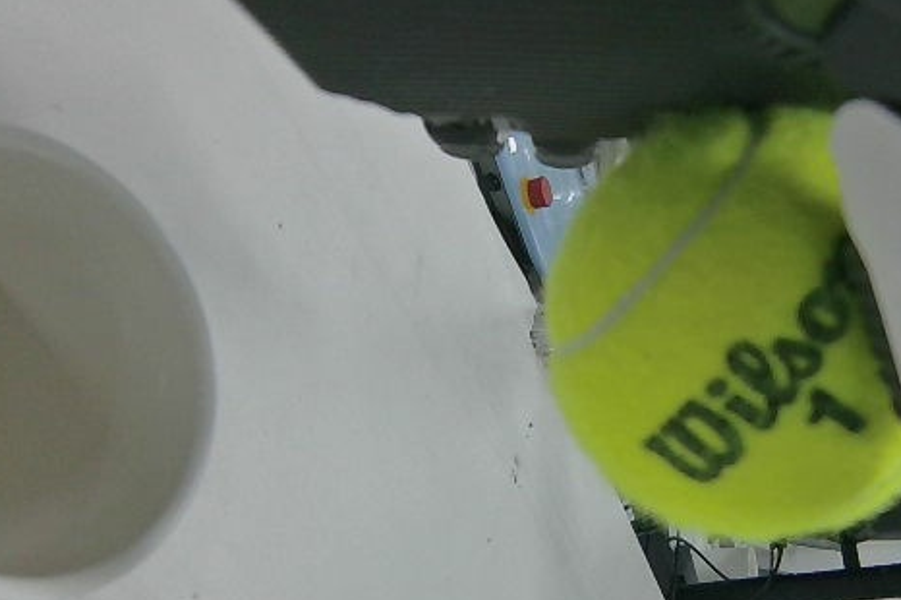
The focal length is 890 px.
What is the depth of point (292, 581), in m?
0.371
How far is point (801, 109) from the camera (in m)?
0.092
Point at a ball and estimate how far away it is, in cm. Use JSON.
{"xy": [722, 384], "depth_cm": 10.1}
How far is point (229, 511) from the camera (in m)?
0.341
